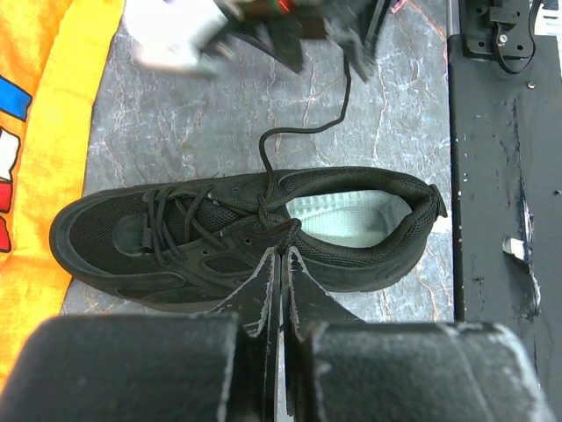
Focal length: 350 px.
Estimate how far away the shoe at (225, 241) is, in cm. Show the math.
Real size: about 25.2 cm
Endpoints: (57, 260), (436, 218)
Apparent size = sqrt((436 - 57)^2 + (260 - 218)^2) = 381 px
Depth = focal length * real size / apparent size = 350 * 25.2 / 381 = 23.1 cm
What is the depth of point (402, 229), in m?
0.199
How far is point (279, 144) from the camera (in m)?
0.323
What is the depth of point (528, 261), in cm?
30.7
